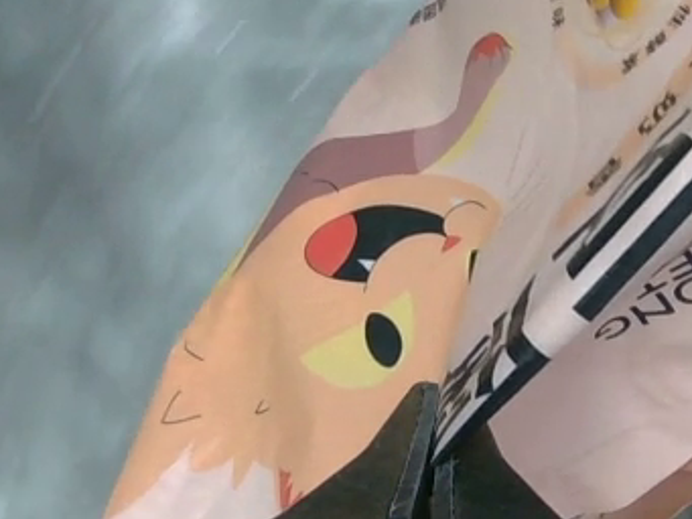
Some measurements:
<question>6 in — is the point at column 244, row 215 closer than that to the camera?</question>
<answer>No.</answer>
<question>i need the depth for the point at column 652, row 388
In inches, please.</question>
<answer>4.8 in.</answer>
<question>From the camera's point of view, which is nearer: the point at column 102, row 9 or the point at column 341, row 179?</question>
<answer>The point at column 341, row 179.</answer>
<question>what depth is the point at column 260, row 211 at
In inches, please.</question>
<answer>10.9 in.</answer>
<question>What's the camera's distance to the point at column 132, row 252, in inches?</question>
<answer>11.3 in.</answer>
